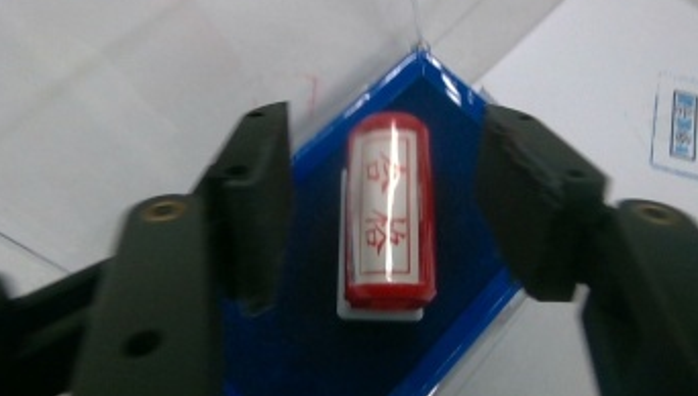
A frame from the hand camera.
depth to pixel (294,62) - 0.180 m
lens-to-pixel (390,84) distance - 0.157 m
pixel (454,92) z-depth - 0.158 m
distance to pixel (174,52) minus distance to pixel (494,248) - 0.040 m
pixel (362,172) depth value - 0.109 m
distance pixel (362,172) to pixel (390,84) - 0.060 m
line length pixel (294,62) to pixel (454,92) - 0.066 m
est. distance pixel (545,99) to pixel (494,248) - 0.071 m
